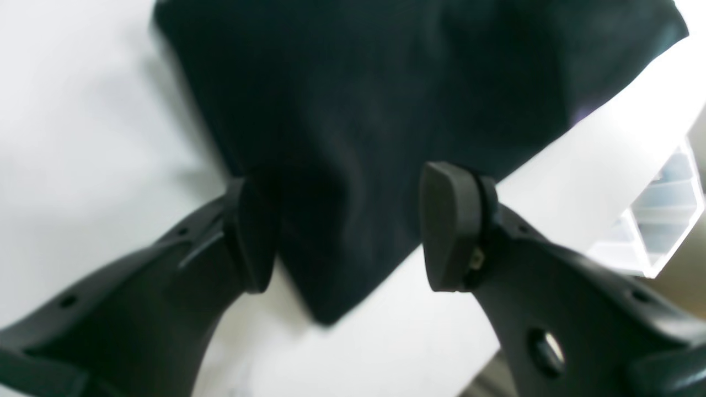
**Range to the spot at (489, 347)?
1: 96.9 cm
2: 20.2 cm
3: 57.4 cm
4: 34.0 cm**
2

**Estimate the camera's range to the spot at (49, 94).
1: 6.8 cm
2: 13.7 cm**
2

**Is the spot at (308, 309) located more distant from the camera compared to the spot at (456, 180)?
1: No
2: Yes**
2

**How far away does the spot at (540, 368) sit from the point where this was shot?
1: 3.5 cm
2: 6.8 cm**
2

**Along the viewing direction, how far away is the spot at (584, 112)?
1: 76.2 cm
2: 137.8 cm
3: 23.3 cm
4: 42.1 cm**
3

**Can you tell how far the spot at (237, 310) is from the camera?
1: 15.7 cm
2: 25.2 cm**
1

